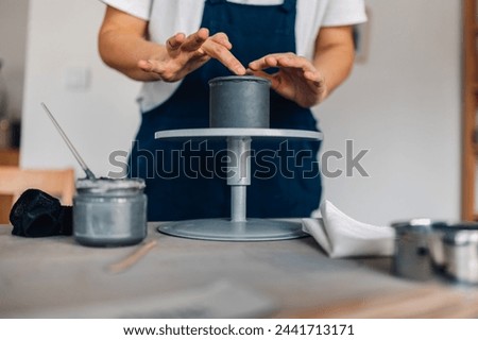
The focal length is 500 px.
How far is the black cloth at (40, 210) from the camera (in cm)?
57.8
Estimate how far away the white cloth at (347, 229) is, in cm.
52.5
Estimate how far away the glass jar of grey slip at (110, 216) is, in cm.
50.4
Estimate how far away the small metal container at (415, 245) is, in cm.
41.2
